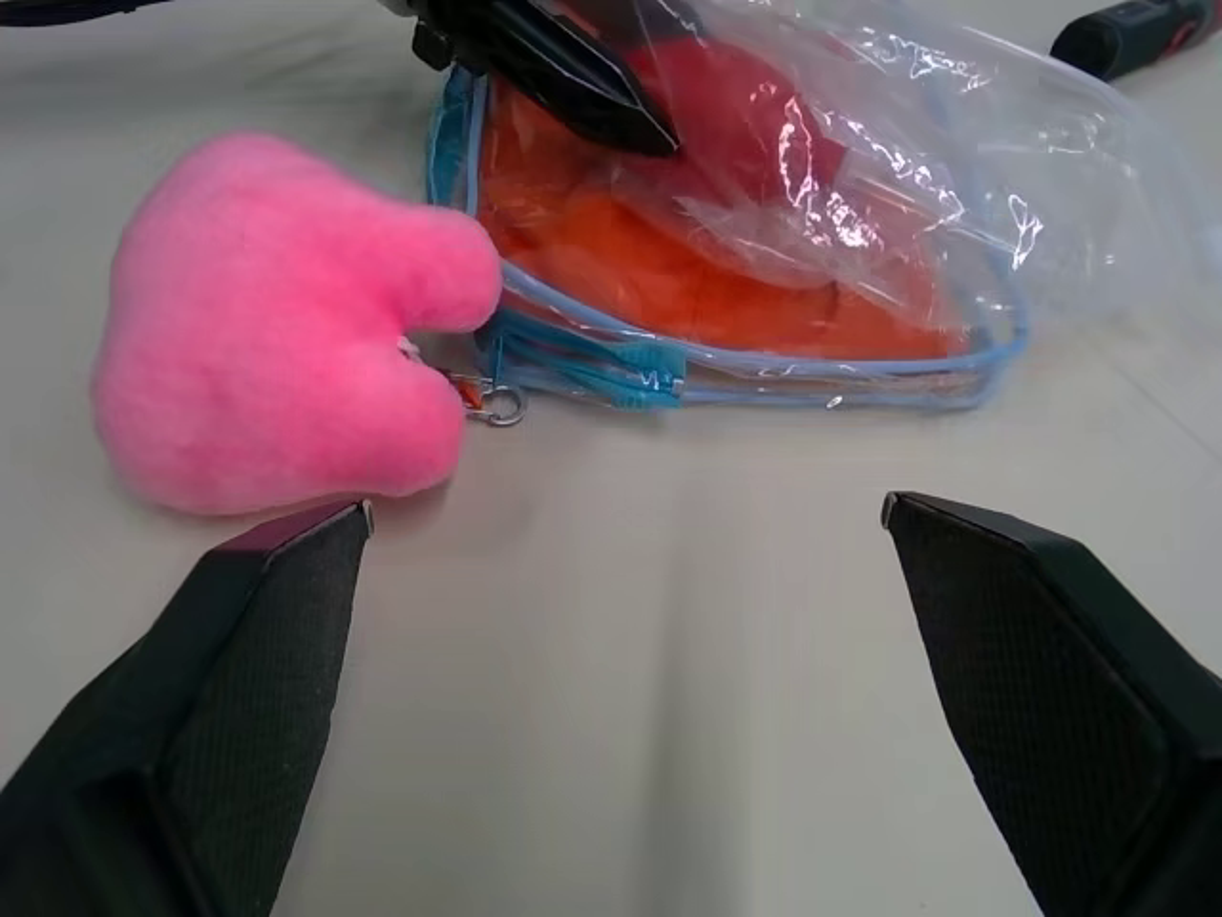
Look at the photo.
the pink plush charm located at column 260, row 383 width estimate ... 2.8 inches
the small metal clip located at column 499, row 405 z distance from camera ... 8.4 inches
